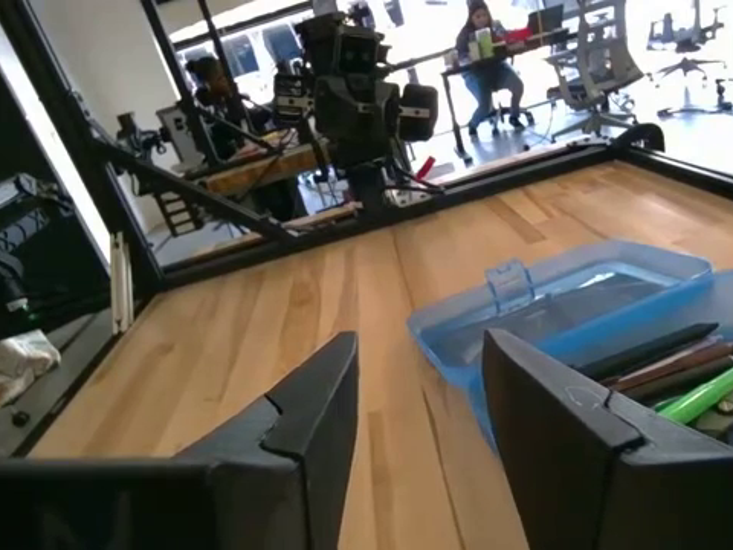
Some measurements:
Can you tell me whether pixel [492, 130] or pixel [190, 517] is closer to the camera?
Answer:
pixel [190, 517]
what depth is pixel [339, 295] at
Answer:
0.561 m
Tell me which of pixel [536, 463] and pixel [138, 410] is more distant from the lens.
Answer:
pixel [138, 410]
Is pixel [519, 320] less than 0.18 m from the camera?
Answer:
no
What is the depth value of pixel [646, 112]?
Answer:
3.573 m
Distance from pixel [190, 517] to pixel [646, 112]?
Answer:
4.282 m
